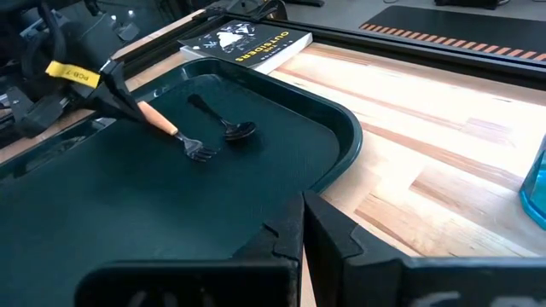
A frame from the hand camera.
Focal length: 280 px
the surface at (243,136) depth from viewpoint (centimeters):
32.2
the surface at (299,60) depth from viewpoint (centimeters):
43.0
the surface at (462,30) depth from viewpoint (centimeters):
193.9
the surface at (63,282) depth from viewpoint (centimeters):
24.4
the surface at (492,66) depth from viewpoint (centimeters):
30.8
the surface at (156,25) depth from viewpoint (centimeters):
283.4
